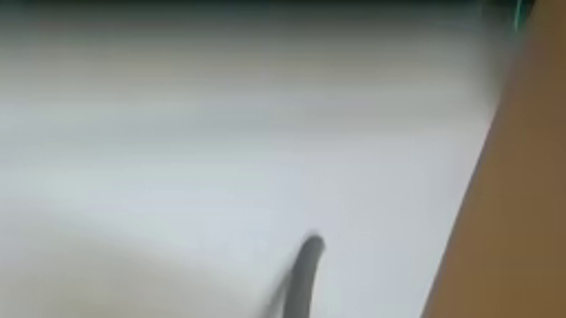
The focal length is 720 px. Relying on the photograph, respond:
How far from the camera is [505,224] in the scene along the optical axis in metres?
0.398

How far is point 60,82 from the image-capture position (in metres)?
0.281

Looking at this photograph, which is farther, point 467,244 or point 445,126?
point 467,244

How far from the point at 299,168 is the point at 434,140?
86mm

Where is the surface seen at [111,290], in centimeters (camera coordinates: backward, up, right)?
(-32.3, -6.0, -7.8)

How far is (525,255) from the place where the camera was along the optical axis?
0.388 meters

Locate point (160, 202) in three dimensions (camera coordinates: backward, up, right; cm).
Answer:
(-31.5, -1.9, -5.4)

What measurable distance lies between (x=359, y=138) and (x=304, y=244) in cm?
6.3

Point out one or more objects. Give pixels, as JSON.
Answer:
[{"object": "white cable", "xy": [299, 308]}]

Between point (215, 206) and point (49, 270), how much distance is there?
0.079 m

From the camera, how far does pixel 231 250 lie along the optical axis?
0.351m

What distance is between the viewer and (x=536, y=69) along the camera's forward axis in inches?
14.63

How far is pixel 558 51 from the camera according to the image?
1.179ft

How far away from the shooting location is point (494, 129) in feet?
1.301

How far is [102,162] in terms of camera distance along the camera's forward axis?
0.290 m

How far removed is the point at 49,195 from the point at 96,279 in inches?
2.04
